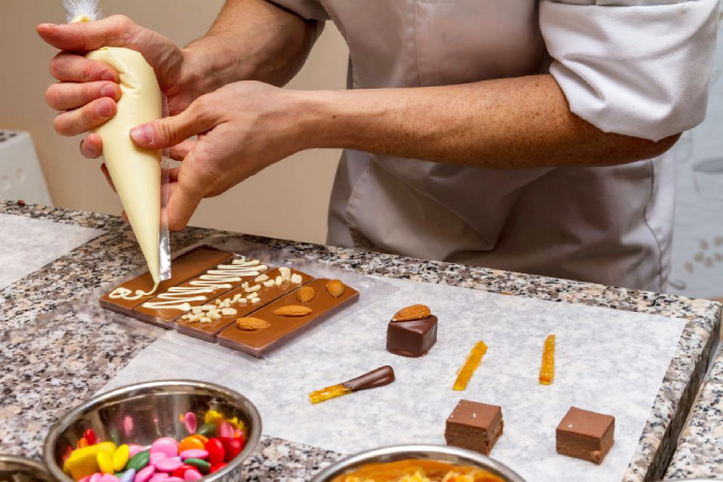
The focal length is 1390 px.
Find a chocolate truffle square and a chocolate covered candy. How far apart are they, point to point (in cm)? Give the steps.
Chocolate truffle square: at (586, 435), depth ≈ 81.0 cm
Chocolate covered candy: at (355, 385), depth ≈ 89.0 cm
Offset across the image ≈ 13.6 cm
Depth offset = 89.0 - 81.0 = 8.0 cm
Distance = √(offset across the image² + depth offset²) = √(13.6² + 8.0²) = 15.8 cm
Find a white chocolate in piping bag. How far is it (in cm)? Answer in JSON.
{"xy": [129, 156], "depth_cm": 104.7}
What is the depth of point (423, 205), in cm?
117.2
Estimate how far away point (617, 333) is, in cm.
94.7
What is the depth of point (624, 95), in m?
0.975
